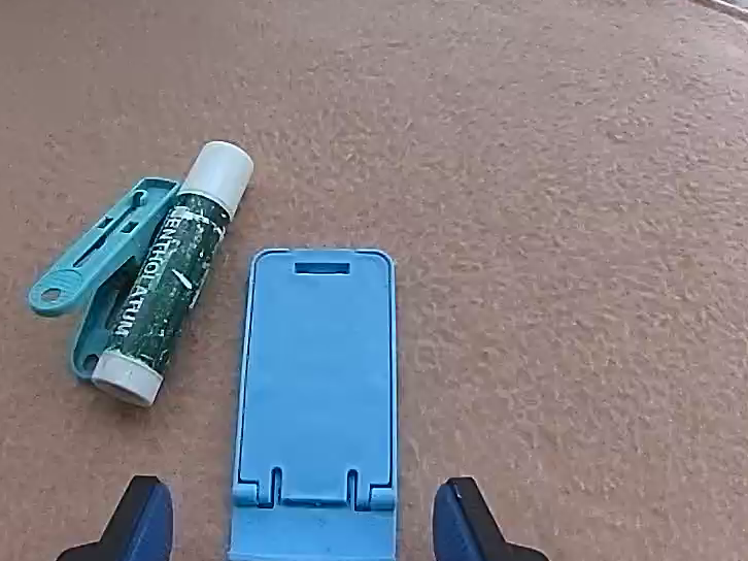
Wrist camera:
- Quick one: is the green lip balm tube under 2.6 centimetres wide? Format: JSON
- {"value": true}
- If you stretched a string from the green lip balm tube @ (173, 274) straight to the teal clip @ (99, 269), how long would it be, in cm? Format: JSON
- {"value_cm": 1.8}
